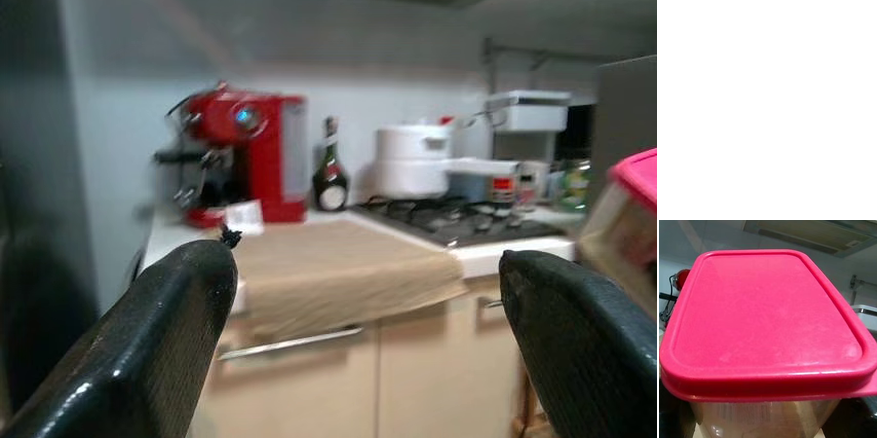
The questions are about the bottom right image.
Q: Give me the width of the pink lid at pixel column 770, row 317, please. Answer in a sentence.
A: It's about 2 in across.
